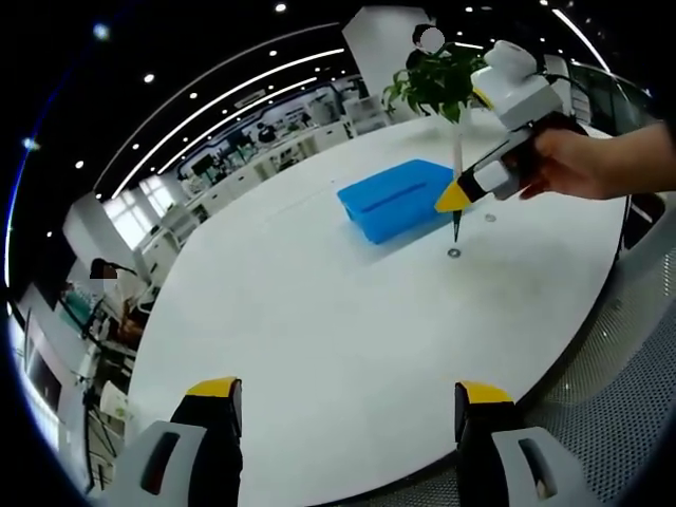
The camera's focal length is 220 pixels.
What distance separates pixel x=312, y=231 from the camera? 15.5 inches.
How far away does pixel x=203, y=217 sit from the point where this was shot? 93.6 inches.
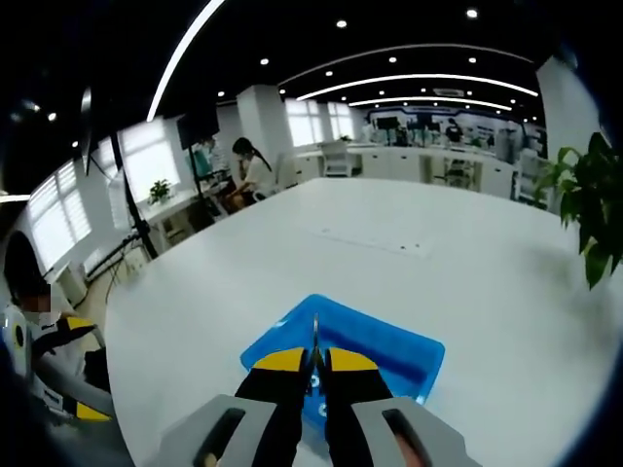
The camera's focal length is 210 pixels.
What distance separates pixel x=274, y=130 from the camera? 146.5 inches.
How far away does pixel x=355, y=315 sit from the point where this was shot? 8.2 inches.
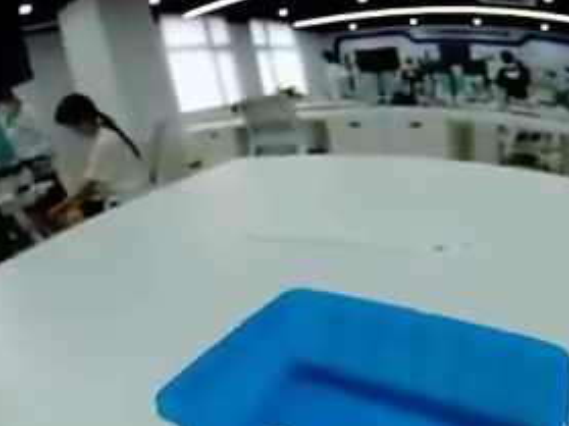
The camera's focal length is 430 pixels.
What distance separates pixel x=92, y=78 from the camera? 157.5 inches.
How far away does pixel x=390, y=329 sit from the point where this was shot? 8.7 inches.
